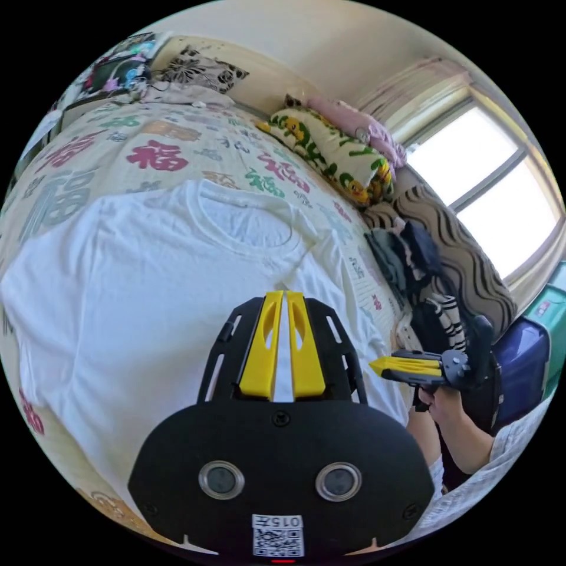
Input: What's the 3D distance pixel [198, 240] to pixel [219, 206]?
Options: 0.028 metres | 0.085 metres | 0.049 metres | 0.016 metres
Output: 0.085 metres
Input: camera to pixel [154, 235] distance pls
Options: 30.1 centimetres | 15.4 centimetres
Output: 15.4 centimetres
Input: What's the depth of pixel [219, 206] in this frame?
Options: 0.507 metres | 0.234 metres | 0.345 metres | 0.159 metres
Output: 0.234 metres
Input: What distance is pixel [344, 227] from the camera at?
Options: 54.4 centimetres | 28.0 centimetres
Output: 54.4 centimetres
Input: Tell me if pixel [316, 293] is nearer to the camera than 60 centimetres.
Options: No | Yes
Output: Yes
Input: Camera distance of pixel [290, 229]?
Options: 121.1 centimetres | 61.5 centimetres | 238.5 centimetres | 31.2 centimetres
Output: 31.2 centimetres
